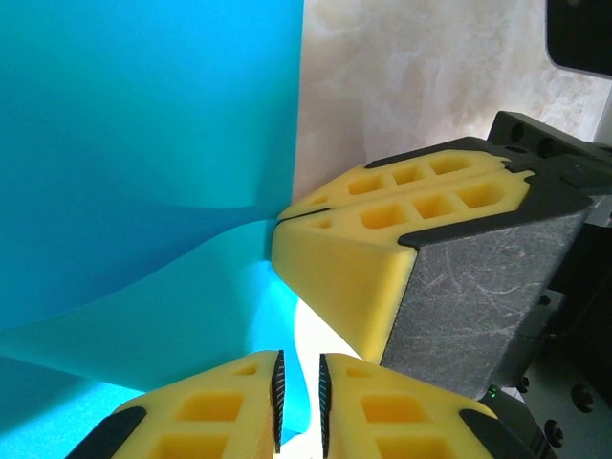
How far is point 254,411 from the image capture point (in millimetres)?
64

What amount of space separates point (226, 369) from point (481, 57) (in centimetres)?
18.8

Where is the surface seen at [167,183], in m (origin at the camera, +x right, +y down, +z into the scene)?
(-0.030, -0.011, 0.086)

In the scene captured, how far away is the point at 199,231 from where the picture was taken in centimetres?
9.6

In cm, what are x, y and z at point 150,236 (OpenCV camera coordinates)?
(-3.4, 0.1, 8.7)

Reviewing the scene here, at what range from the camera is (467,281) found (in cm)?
8.2

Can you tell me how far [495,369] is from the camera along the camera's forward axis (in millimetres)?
97

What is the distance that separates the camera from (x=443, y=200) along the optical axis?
0.093 m

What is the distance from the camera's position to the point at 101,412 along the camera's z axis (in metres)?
0.089

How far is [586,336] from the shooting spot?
9.4 centimetres

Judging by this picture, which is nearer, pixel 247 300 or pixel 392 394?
pixel 392 394

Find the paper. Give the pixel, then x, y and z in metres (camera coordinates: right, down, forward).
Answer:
[143,143], at (-0.033, -0.019, 0.080)

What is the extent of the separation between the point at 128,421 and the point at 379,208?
7.0cm

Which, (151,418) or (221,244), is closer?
(151,418)

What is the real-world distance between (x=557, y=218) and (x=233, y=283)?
0.078 m

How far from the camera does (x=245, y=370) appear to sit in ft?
0.265

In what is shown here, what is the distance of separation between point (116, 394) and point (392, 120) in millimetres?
128

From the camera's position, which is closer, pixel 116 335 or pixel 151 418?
pixel 151 418
